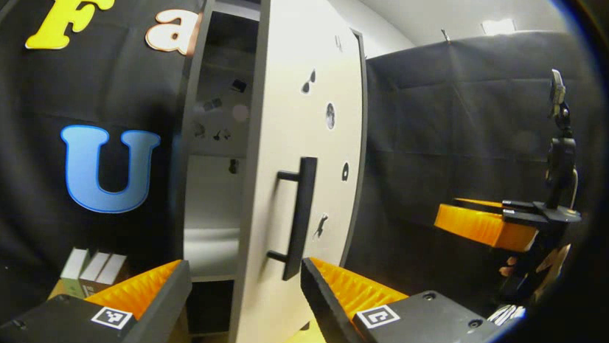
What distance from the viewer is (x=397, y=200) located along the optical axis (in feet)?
3.620

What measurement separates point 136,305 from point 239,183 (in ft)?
2.020

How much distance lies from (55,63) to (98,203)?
55.2 centimetres

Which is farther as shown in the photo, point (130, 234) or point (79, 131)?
point (130, 234)

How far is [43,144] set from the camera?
1.178ft

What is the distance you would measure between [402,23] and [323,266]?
9.784 ft

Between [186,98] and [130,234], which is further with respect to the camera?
[130,234]

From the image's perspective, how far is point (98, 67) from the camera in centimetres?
45.0

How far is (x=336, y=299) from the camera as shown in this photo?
4.10 inches

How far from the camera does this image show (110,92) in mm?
497

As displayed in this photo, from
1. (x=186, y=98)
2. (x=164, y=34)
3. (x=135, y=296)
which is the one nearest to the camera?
(x=135, y=296)

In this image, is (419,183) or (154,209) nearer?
(154,209)

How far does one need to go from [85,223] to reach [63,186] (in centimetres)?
15.3

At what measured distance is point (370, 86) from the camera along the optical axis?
4.102 feet

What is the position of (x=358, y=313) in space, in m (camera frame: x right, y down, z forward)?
(0.029, 0.071, 0.086)

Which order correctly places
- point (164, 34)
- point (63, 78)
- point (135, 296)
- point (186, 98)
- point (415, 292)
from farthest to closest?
point (415, 292), point (164, 34), point (63, 78), point (186, 98), point (135, 296)

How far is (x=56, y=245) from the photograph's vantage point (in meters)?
0.399

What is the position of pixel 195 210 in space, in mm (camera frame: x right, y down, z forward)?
(-299, 131, 601)

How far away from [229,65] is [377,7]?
7.540 feet

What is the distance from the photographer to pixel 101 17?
398mm

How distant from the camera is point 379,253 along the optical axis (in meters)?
1.120

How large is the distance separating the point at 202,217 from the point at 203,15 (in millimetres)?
581

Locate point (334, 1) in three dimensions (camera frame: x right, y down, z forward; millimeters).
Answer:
(373, -1573, 1490)
